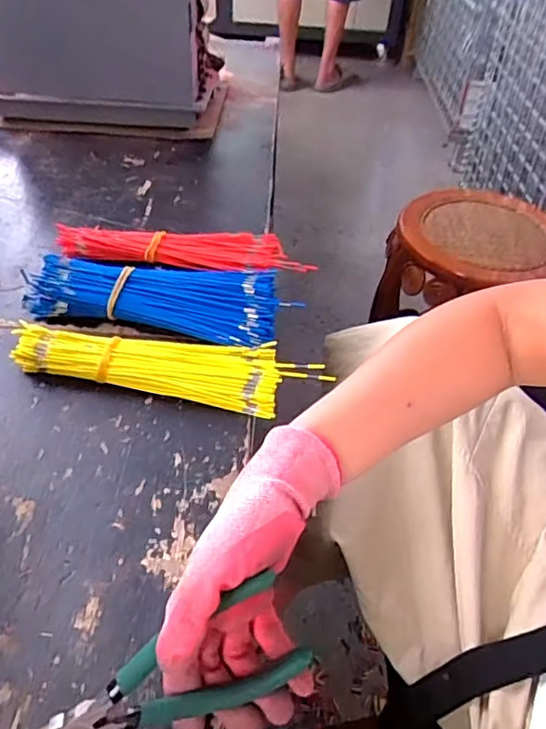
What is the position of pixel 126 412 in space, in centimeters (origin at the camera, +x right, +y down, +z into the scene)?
(-12.6, 4.2, 49.9)

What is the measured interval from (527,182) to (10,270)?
1093 millimetres

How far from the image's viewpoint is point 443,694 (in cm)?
46.4

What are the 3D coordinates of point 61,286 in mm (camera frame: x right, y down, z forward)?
(-206, -76, 565)

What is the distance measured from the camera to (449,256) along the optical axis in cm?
99.6

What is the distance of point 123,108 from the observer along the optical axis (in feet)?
2.767

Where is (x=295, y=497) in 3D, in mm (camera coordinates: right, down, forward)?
(13, 78, 338)

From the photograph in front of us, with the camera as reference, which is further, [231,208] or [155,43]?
[155,43]

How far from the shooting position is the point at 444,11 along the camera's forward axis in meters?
2.130

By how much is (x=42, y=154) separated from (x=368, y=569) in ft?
2.306

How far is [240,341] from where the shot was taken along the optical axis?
552mm

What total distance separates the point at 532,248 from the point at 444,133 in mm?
1222

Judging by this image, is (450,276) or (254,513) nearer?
(254,513)

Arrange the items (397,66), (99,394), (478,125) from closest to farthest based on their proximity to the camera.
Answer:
(99,394), (478,125), (397,66)

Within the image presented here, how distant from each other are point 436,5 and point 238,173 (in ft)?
6.105

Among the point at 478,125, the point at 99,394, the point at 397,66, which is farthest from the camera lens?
the point at 397,66

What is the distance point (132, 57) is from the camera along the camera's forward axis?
36.20 inches

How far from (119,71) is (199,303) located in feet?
1.992

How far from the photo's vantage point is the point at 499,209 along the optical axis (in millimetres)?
1119

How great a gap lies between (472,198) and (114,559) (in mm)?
1009

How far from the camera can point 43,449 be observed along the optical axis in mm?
475

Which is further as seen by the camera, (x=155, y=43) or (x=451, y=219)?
(x=451, y=219)

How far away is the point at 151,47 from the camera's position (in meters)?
0.902
